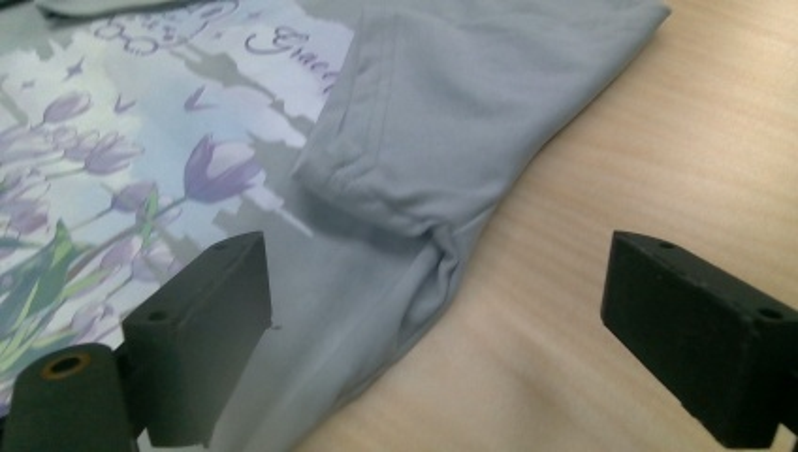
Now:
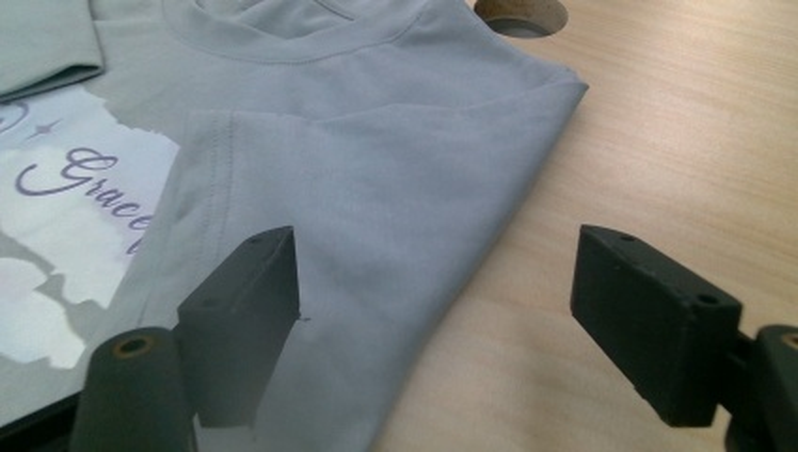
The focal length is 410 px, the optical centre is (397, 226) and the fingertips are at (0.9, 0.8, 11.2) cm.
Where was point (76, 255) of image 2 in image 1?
[289, 90]
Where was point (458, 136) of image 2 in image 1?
[563, 37]
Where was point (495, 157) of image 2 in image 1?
[591, 51]
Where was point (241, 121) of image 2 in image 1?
[402, 15]
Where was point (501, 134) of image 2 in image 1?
[597, 37]
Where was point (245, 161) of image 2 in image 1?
[405, 41]
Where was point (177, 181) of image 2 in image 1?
[357, 51]
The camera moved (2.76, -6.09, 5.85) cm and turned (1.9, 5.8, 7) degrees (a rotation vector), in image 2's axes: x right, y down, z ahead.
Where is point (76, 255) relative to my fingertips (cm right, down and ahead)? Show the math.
Match in image 1: (289, 90)
Lens distortion: small
Without the rotation = (289, 90) rotated by (-1.9, -5.8, -7) degrees = (229, 118)
Shift in x = 229 - 76 = 153 px
Pixels from centre = 229 - 397 = -168 px
Depth = (focal length × move right - pixels from centre × move ahead) / shift = (410 × 2.76 - (-168) × 5.85) / 153 = (1131.6 - (-982.8)) / 153 = 2114.4 / 153 = 13.8 cm
Right of the camera = (x - centre x) × depth / focal length = (76 - 397) × 13.8 / 410 = -10.8 cm
Down from the camera = (y - centre y) × depth / focal length = (255 - 226) × 13.8 / 410 = 1.0 cm
Offset = (right, down, depth) - fingertips = (-10.8, 1.0, 13.8) - (0.9, 0.8, 11.2) = (-11.7, 0.2, 2.6) cm
Would closing now pinch that exact spot? no
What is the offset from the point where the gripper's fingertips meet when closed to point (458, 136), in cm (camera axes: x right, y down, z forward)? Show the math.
Match in image 1: (563, 37)
Lens distortion: small
Without the rotation = (563, 37) rotated by (-1.9, -5.8, -7) degrees = (492, 43)
Shift in y = 43 - 136 = -93 px
Pixels from centre = 43 - 226 = -183 px
Depth = (focal length × move down - pixels from centre × move ahead) / shift = (410 × (-6.09) - (-183) × 5.85) / (-93) = (-2496.9 - (-1070.55)) / (-93) = -1426.35 / (-93) = 15.3 cm
Right of the camera = (x - centre x) × depth / focal length = (458 - 397) × 15.3 / 410 = 2.3 cm
Down from the camera = (y - centre y) × depth / focal length = (136 - 226) × 15.3 / 410 = -3.4 cm
Offset = (right, down, depth) - fingertips = (2.3, -3.4, 15.3) - (0.9, 0.8, 11.2) = (1.4, -4.2, 4.1) cm
Would closing now pinch that exact spot? no
